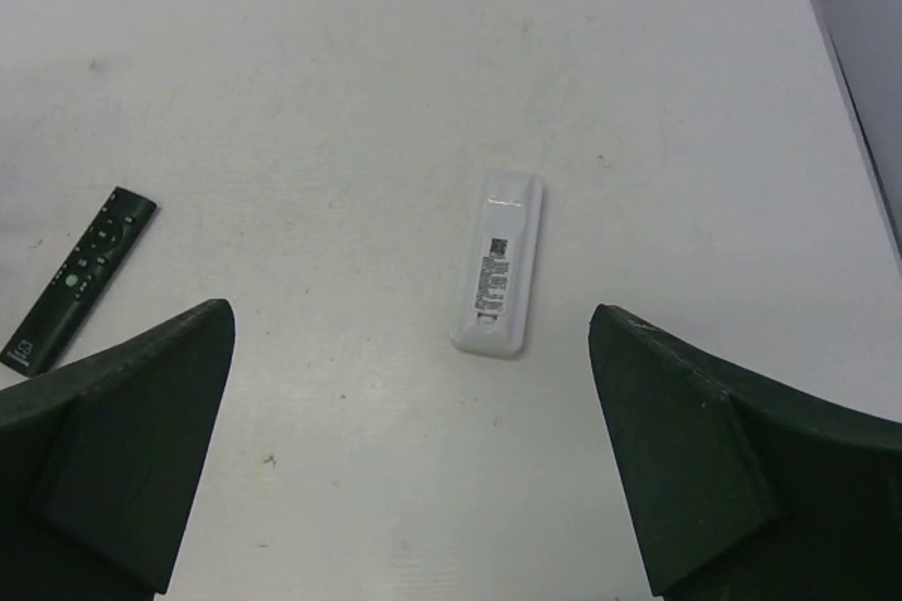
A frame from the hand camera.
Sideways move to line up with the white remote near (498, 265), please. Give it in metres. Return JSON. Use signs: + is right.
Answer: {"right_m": 0.055}
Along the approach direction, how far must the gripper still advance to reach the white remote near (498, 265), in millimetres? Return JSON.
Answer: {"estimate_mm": 156}
